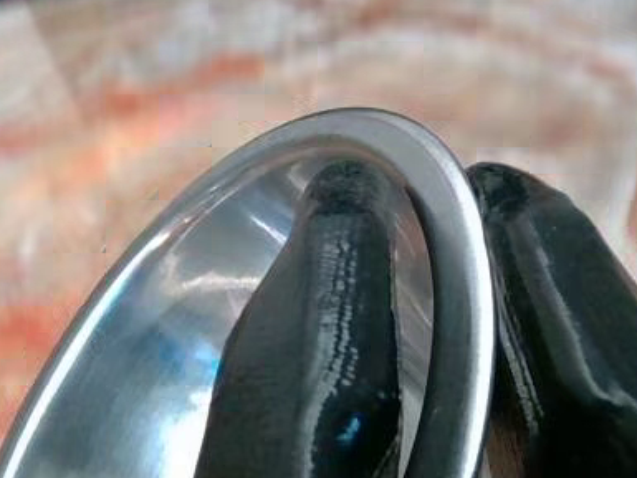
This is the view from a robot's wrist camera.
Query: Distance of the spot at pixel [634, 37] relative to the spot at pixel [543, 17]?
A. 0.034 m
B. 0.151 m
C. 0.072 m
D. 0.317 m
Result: C.
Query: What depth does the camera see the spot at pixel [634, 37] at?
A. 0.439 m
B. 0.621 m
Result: A.
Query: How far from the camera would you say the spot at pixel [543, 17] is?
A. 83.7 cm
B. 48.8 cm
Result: B.
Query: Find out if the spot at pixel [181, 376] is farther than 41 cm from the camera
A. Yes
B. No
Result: B.
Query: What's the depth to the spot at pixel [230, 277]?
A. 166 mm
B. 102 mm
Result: A.
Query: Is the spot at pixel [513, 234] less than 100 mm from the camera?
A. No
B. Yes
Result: B.
